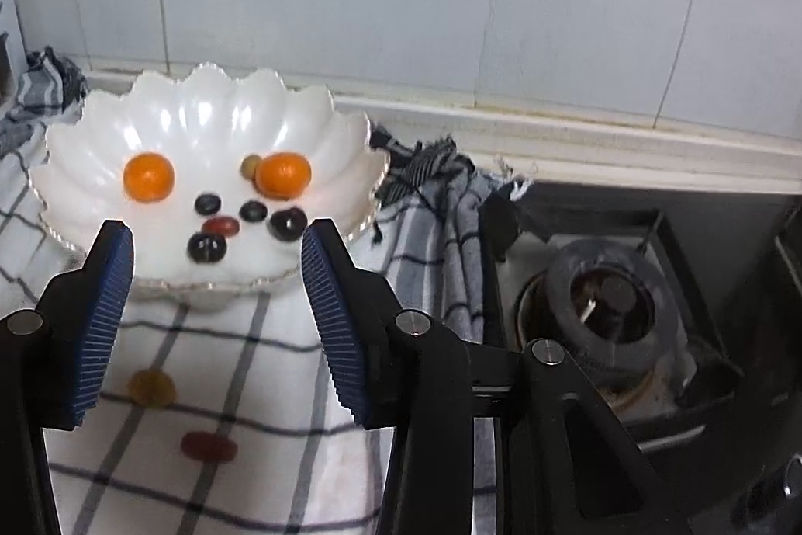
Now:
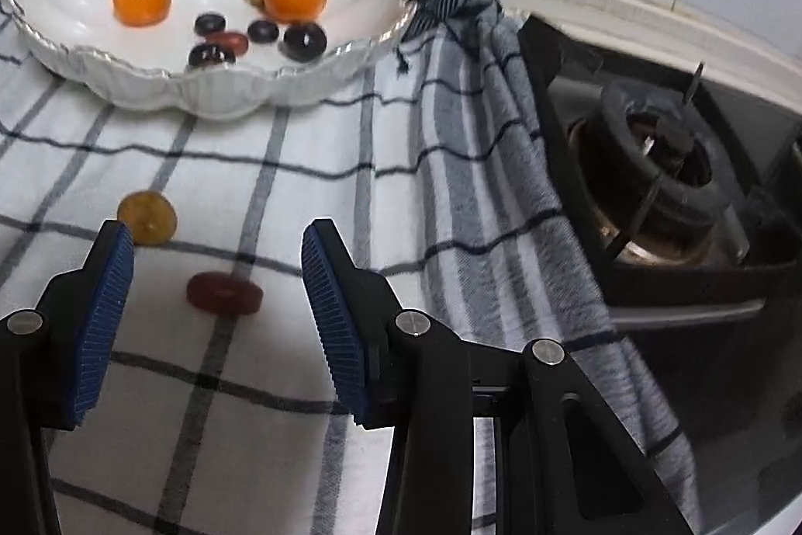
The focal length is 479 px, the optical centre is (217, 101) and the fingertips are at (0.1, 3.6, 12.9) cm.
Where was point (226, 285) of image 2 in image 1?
[211, 441]
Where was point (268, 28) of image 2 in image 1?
[258, 210]
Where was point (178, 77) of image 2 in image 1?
[176, 268]
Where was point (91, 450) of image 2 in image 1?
out of view
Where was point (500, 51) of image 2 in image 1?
[461, 228]
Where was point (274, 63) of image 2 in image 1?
[261, 243]
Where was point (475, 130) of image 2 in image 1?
[432, 302]
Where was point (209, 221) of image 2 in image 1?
[201, 388]
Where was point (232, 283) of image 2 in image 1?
[215, 439]
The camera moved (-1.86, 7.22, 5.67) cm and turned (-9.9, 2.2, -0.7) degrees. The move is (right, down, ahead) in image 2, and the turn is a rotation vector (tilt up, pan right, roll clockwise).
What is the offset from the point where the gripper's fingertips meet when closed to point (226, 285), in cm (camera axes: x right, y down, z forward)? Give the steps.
Match in image 1: (211, 441)
Lens distortion: too large to triangulate
Estimated depth ≈ 18.8 cm
Right of the camera ≈ 0.4 cm
Down from the camera ≈ 7.6 cm
Offset = (right, down, depth) − fingertips = (0.4, 7.6, 18.8) − (0.1, 3.6, 12.9) = (0.3, 4.0, 5.9) cm
Between the fingers? no
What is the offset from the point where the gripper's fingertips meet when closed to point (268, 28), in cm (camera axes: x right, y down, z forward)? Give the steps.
Match in image 1: (258, 210)
Lens distortion: small
With the camera's turn undone = (258, 210) rotated by (9.9, -2.2, 0.7) degrees = (238, 126)
Parallax in y = 126 − 28 = 98 px
Pixels from centre = 126 − 101 = 25 px
Depth = (focal length × move down − pixels from centre × move ahead) / parallax = (479 × 7.22 − 25 × 5.67) / 98 = (3458.38 − 141.75) / 98 = 3316.63 / 98 = 33.8 cm
Right of the camera ≈ 3.7 cm
Down from the camera ≈ -5.3 cm
Offset = (right, down, depth) − fingertips = (3.7, -5.3, 33.8) − (0.1, 3.6, 12.9) = (3.6, -8.9, 20.9) cm
Between the fingers? no
